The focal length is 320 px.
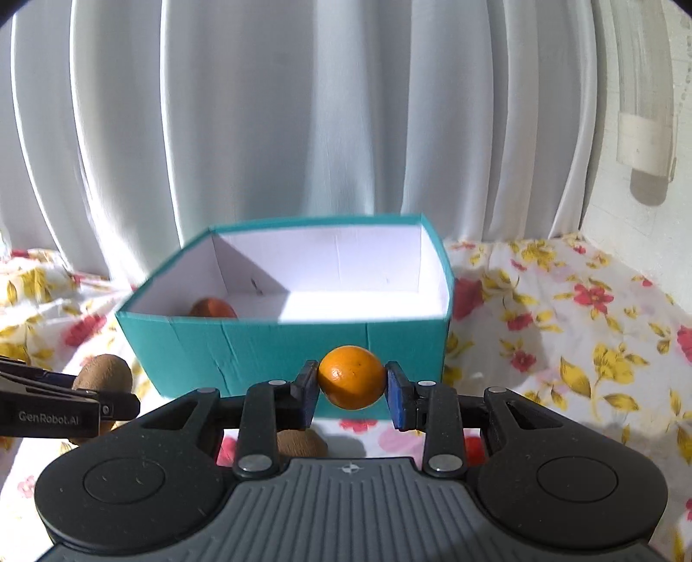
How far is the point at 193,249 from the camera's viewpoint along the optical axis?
0.38 m

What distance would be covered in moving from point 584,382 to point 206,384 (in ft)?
1.21

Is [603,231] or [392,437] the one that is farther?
[603,231]

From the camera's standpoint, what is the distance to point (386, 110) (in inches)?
15.79

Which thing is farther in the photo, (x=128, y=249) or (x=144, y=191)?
(x=128, y=249)

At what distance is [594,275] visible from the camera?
0.42m

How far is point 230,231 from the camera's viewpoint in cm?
40.6

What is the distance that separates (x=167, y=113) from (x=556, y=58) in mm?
612

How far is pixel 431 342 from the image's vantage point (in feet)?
0.68

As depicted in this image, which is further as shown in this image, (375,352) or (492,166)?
(492,166)

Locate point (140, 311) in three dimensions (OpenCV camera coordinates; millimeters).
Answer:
(-211, 20, 277)

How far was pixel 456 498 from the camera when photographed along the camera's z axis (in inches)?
1.82

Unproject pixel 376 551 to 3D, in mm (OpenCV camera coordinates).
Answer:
(4, 38, 36)

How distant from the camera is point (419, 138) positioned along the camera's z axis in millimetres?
424

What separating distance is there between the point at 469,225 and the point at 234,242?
376 mm

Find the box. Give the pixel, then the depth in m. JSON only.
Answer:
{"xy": [281, 350], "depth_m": 0.224}

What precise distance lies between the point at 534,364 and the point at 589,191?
17.06 inches

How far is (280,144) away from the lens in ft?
1.37

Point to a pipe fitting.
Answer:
(644, 151)
